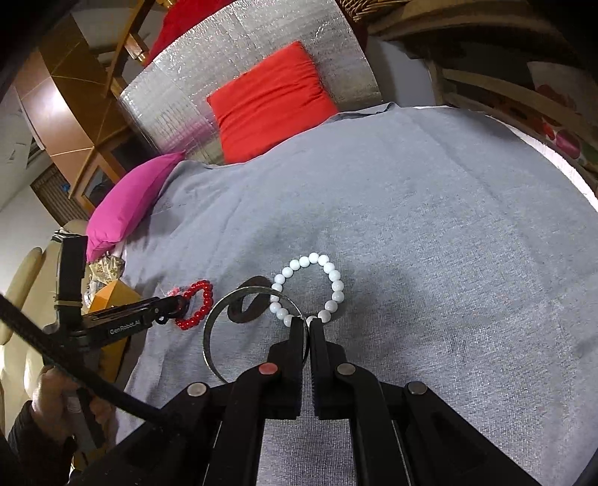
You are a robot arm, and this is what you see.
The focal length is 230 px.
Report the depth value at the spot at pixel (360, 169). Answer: 26.7 centimetres.
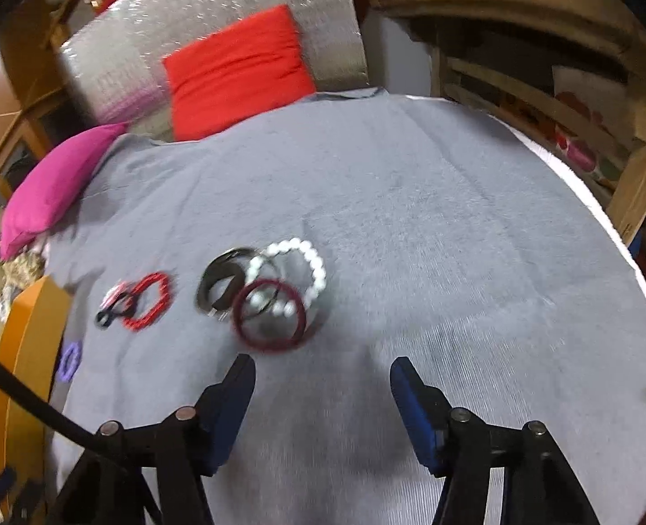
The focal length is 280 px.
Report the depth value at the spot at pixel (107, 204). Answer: 43.6 centimetres.
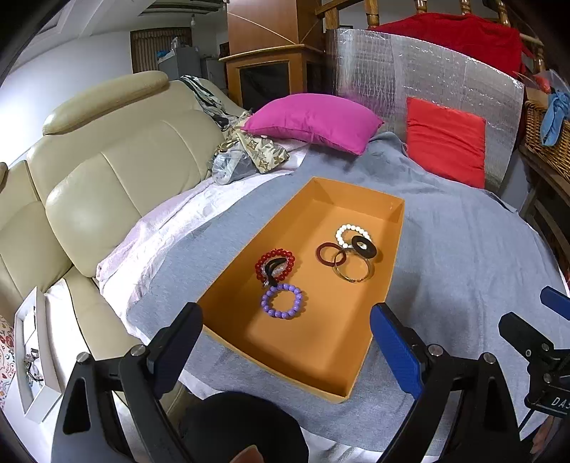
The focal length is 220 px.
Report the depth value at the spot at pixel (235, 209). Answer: 47.8 centimetres.
